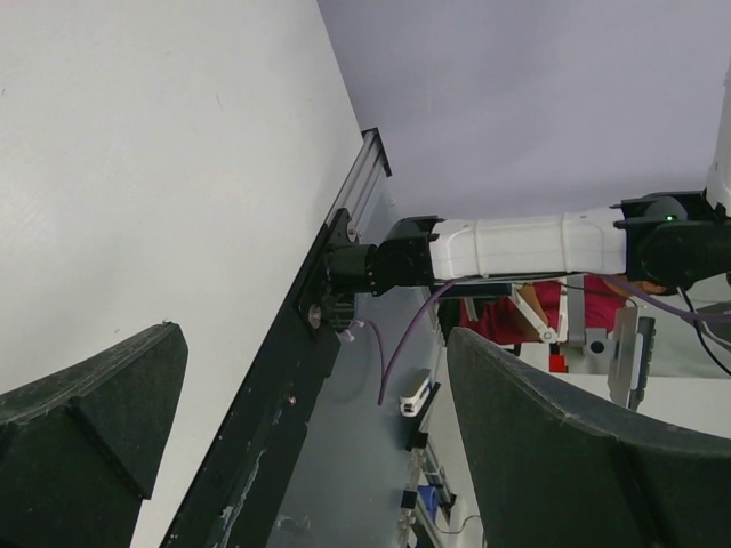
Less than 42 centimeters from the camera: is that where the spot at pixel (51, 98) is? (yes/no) yes
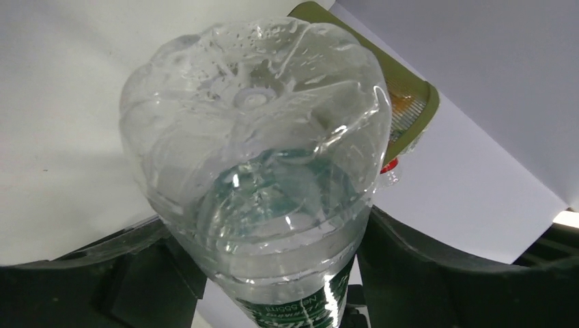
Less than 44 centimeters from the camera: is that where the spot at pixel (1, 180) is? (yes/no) yes
